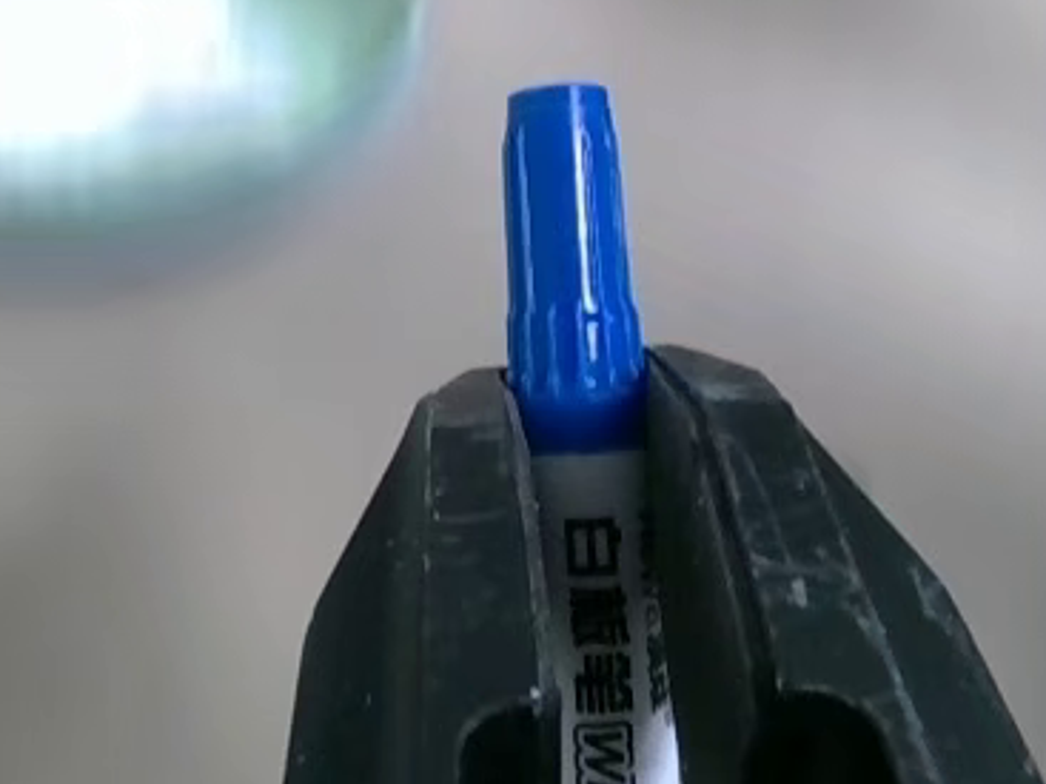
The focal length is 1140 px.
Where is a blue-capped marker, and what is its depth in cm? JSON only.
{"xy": [571, 317], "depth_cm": 9.6}
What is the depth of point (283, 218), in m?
0.272
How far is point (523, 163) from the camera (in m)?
0.104
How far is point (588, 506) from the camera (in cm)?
9.2
